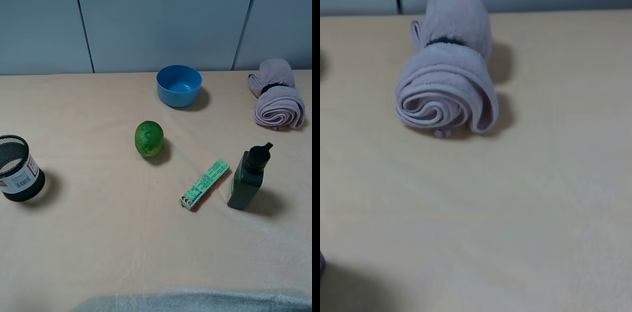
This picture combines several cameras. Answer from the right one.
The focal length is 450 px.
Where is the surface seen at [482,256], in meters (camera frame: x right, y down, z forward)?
(0.006, 0.093, 0.419)

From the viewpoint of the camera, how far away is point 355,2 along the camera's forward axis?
65.8cm

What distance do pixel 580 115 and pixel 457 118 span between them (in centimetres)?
14.6

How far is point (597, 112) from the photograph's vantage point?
0.544 metres

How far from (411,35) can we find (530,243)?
1.119 ft

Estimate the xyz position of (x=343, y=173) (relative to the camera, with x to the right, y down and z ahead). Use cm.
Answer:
(-13.7, 1.8, 47.1)

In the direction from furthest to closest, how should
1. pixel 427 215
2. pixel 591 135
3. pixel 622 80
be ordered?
pixel 622 80
pixel 591 135
pixel 427 215

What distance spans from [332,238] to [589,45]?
1.365 ft

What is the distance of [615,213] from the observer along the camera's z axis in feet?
1.493

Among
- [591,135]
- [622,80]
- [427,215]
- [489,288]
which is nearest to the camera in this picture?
[489,288]

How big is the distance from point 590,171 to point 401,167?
7.87 inches

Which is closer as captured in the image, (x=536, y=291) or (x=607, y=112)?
(x=536, y=291)

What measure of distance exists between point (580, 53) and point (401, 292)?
39.1 cm

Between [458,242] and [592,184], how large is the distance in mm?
156

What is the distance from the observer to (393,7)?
66.9cm

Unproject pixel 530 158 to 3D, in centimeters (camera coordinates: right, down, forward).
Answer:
(5.9, 0.2, 49.4)

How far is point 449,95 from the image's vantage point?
1.542ft

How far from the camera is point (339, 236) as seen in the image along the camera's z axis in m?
0.425

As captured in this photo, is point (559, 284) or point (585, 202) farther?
point (585, 202)

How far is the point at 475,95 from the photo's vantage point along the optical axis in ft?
1.579

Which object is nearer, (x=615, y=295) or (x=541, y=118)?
(x=615, y=295)

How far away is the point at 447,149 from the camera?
1.630 ft

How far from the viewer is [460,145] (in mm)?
501
